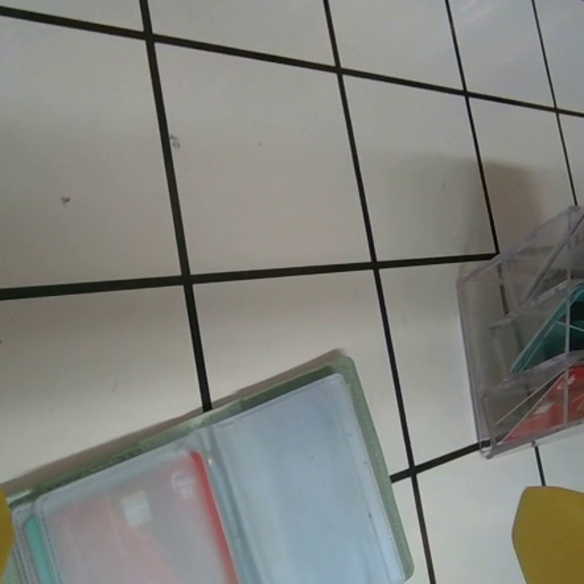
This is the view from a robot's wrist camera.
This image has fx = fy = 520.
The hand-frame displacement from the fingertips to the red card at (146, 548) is 3.8 cm to the left, 7.4 cm down and 5.3 cm forward.
